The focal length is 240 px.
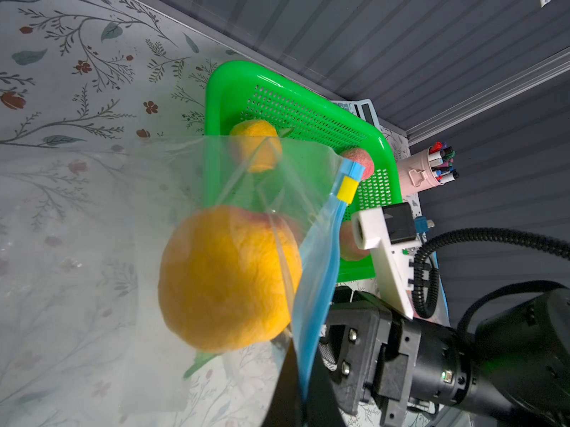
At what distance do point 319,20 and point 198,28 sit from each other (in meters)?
0.20

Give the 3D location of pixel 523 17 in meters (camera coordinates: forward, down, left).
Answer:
(0.415, -0.350, -0.456)

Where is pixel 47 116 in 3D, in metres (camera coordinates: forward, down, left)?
(0.268, -0.093, 0.241)

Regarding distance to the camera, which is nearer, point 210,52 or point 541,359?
point 541,359

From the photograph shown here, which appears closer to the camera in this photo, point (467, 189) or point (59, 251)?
point (59, 251)

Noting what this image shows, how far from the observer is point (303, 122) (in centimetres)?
38.8

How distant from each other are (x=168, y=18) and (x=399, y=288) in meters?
0.45

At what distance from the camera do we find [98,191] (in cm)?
27.8

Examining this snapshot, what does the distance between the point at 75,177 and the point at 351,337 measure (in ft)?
1.00

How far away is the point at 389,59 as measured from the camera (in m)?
0.50

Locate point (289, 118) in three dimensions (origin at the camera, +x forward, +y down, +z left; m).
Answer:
(0.376, -0.139, -0.009)

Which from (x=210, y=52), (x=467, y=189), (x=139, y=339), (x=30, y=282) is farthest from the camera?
(x=467, y=189)

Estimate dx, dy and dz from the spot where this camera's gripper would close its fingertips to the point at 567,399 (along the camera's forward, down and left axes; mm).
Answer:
(8, 34, -127)

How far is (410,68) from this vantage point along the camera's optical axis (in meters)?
0.52

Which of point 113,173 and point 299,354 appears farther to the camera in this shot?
point 113,173

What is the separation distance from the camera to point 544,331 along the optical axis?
11.2 centimetres

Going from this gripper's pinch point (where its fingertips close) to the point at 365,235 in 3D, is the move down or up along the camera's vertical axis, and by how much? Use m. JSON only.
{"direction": "up", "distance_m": 0.036}

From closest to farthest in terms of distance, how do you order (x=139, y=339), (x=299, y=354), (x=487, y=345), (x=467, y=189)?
(x=299, y=354) < (x=487, y=345) < (x=139, y=339) < (x=467, y=189)

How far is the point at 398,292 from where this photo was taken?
158mm

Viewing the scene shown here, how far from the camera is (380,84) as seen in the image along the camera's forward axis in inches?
22.39

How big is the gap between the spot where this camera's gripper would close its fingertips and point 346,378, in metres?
0.07

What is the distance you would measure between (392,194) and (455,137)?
1.418 feet

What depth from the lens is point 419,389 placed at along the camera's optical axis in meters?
0.15

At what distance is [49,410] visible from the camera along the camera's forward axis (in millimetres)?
227

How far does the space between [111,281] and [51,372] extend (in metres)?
0.08

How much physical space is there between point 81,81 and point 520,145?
878mm

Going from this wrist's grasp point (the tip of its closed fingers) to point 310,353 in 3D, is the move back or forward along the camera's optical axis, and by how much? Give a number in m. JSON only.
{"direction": "back", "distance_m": 0.020}
